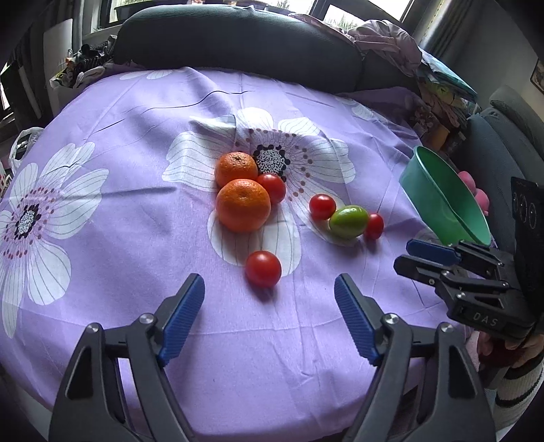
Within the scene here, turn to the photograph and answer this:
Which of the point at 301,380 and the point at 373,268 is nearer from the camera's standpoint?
the point at 301,380

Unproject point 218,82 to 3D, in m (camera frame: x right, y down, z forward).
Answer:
(-0.111, -0.287, 0.349)

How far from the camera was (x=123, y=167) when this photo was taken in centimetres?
16.9

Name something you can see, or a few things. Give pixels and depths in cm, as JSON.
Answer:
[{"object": "tomato", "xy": [263, 269], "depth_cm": 14.5}]

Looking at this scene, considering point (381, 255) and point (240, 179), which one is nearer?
point (240, 179)

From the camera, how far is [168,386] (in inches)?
1.73

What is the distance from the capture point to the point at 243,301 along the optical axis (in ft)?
0.44

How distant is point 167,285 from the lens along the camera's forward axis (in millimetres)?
115

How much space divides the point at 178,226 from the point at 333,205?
5.81 inches

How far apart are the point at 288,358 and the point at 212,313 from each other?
0.06 m

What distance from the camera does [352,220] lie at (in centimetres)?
19.4

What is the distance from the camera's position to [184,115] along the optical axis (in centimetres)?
23.2

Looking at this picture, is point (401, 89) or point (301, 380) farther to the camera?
point (401, 89)

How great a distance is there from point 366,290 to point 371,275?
0.74 inches

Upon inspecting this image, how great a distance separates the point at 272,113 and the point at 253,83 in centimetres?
16.4

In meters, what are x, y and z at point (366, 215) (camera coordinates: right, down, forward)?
(0.096, -0.007, 0.199)

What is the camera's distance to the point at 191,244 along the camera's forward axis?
139 millimetres

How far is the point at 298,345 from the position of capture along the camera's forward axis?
12.0 centimetres
